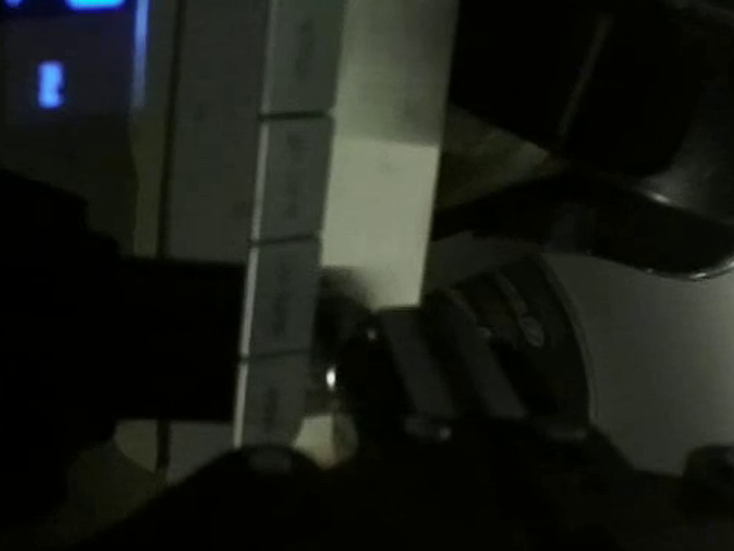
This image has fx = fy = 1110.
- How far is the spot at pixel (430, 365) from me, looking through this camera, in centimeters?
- 15.4 centimeters, roughly.
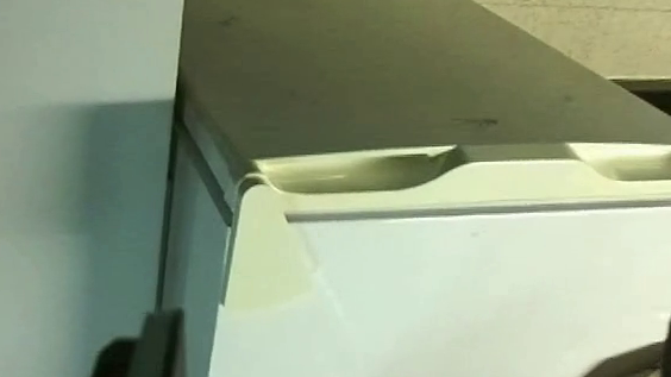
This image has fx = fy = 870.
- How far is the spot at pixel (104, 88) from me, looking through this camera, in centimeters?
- 72.6 centimeters, roughly.
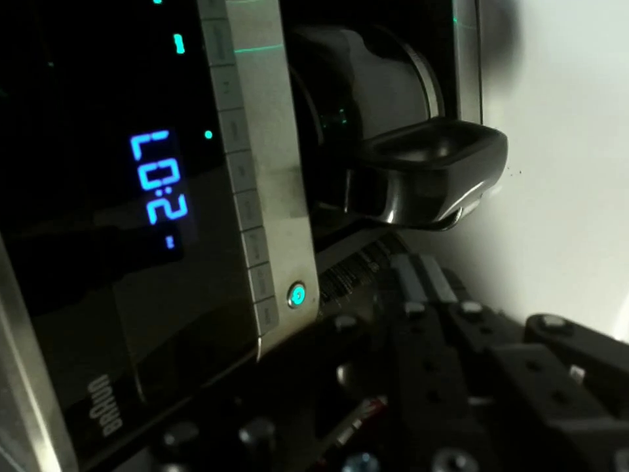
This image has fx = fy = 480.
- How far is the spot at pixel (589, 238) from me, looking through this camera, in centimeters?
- 39.6 centimeters, roughly.
